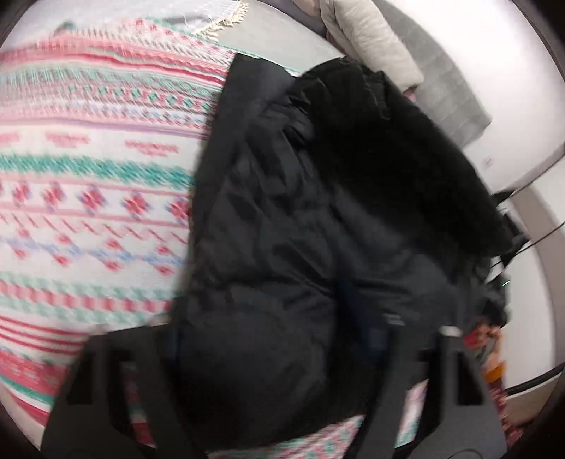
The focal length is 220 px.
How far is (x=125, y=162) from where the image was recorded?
4.12 inches

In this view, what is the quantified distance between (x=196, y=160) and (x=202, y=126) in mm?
40

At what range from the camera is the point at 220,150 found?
132 millimetres

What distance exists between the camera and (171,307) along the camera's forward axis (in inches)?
3.51

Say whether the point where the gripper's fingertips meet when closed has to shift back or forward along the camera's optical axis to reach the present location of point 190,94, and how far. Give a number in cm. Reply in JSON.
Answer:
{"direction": "forward", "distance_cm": 3.5}

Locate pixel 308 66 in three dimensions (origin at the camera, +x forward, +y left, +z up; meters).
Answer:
(0.429, -0.080, 0.395)

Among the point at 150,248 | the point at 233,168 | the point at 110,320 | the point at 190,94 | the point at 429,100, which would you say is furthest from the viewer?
the point at 429,100

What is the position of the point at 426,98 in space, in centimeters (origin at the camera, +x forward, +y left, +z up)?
(118.9, -119.9, 101.1)

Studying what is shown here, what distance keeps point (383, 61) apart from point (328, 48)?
0.391m

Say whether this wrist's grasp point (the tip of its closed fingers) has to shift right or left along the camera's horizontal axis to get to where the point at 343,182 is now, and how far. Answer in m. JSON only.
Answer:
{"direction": "right", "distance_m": 0.054}

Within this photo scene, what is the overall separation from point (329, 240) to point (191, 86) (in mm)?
192

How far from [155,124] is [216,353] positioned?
15.0 centimetres

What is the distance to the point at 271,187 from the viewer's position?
0.134m

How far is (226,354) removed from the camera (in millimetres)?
74

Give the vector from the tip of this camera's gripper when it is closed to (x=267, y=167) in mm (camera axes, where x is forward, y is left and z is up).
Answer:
(8, 5, 73)

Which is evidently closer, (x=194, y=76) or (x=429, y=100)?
(x=194, y=76)

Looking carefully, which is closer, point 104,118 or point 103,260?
point 103,260

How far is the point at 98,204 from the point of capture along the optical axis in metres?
0.086

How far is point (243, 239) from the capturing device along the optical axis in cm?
11.1

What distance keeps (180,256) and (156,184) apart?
46 millimetres

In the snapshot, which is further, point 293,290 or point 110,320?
point 293,290

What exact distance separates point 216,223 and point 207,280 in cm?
3.0

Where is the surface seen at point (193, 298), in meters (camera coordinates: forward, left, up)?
(0.090, 0.037, -0.033)

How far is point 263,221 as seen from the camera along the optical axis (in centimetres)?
12.1

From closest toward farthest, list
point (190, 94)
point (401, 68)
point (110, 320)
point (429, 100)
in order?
point (110, 320) < point (190, 94) < point (401, 68) < point (429, 100)

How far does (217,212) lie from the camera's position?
0.372 feet

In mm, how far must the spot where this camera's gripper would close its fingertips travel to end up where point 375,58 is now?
1399
